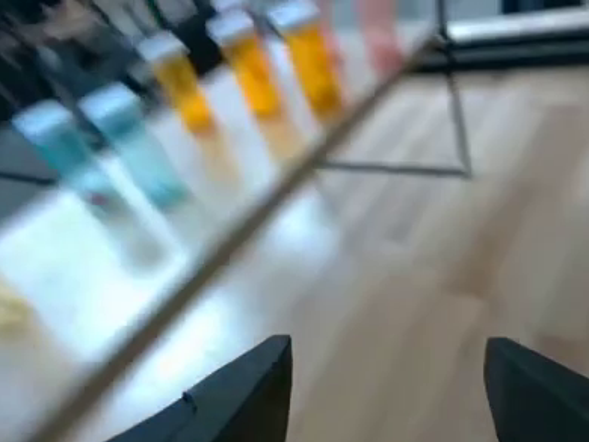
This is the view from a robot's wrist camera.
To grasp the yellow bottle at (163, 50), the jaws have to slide left.
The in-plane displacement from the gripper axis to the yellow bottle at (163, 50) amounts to 139mm left and 86mm up.
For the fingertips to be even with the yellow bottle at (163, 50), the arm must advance 263mm.
